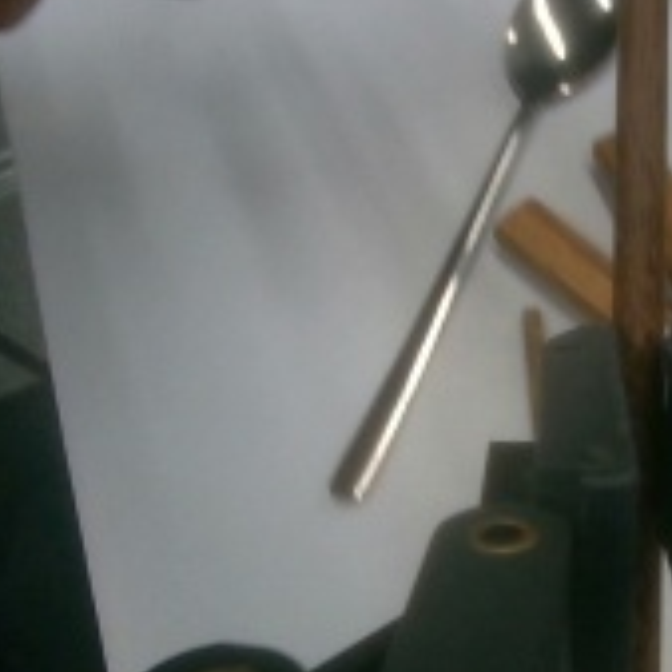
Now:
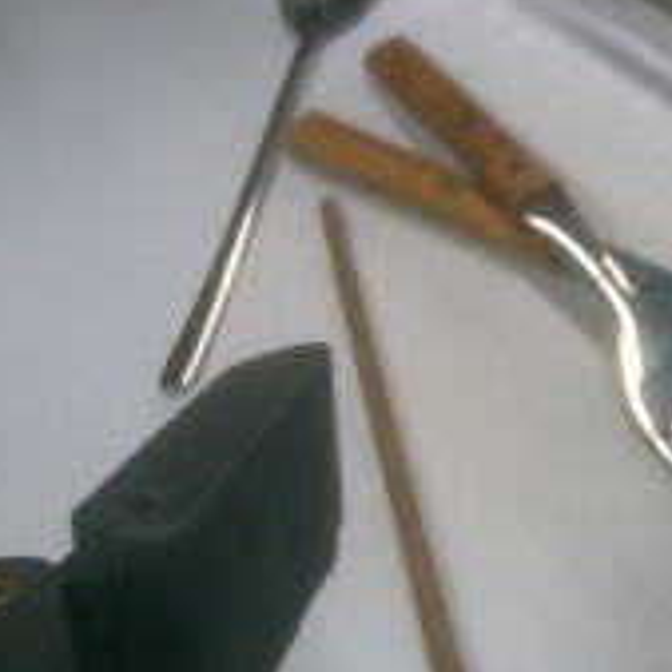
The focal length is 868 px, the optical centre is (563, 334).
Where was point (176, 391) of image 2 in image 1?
[348, 503]
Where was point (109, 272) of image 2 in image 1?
[292, 333]
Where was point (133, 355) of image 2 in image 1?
[302, 445]
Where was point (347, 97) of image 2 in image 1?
[570, 186]
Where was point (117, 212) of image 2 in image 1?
[308, 262]
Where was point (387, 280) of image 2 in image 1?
hidden
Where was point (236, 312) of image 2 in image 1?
[420, 419]
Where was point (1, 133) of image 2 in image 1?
[201, 135]
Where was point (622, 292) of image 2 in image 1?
out of view
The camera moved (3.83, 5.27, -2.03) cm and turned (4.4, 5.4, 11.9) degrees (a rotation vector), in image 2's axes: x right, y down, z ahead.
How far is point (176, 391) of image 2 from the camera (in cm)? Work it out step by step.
Same point in image 1: (348, 503)
Lens distortion: small
With the camera's turn undone = (348, 503) rotated by (-4.4, -5.4, -11.9) degrees = (303, 630)
Disparity in y = 630 − 391 = 239 px
Pixels from centre = 630 − 334 = 296 px
Depth = (focal length × move down − pixels from centre × move ahead) ÷ disparity = (868 × 5.27 − 296 × (-2.03)) ÷ 239 = (4574.36 − (-600.88)) ÷ 239 = 5175.24 ÷ 239 = 21.7 cm
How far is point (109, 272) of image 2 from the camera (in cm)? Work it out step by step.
Same point in image 1: (292, 333)
Lens distortion: small
With the camera's turn undone = (292, 333) rotated by (-4.4, -5.4, -11.9) degrees = (211, 467)
Disparity in y = 467 − 272 = 195 px
Pixels from centre = 467 − 334 = 133 px
Depth = (focal length × move down − pixels from centre × move ahead) ÷ disparity = (868 × 5.27 − 133 × (-2.03)) ÷ 195 = (4574.36 − (-269.99)) ÷ 195 = 4844.35 ÷ 195 = 24.8 cm
